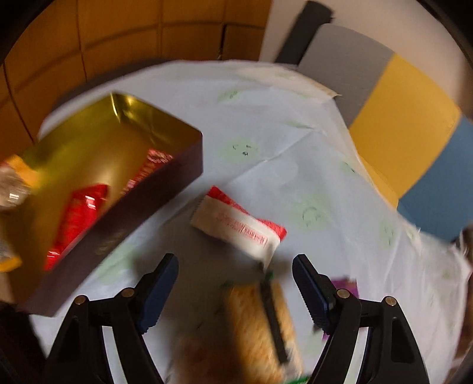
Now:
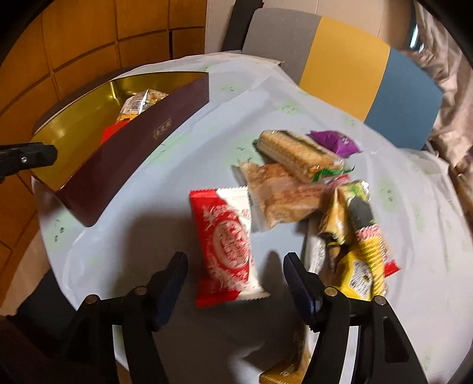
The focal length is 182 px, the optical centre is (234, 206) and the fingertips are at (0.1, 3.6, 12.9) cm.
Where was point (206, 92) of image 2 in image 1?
[198, 163]
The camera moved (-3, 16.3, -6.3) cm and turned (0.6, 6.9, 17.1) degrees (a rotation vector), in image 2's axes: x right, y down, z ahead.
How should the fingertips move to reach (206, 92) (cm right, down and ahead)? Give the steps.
In image 1: (198, 163)
Lens distortion: too large to triangulate
Depth by eye ~ 25.0 cm
Right of the camera ~ -4.6 cm
Down from the camera ~ -18.4 cm
Offset = (right, down, depth) - fingertips = (-4.6, -18.4, 25.0) - (0.1, 3.6, 12.9) = (-4.7, -22.0, 12.1) cm
Would closing now pinch that exact spot? no
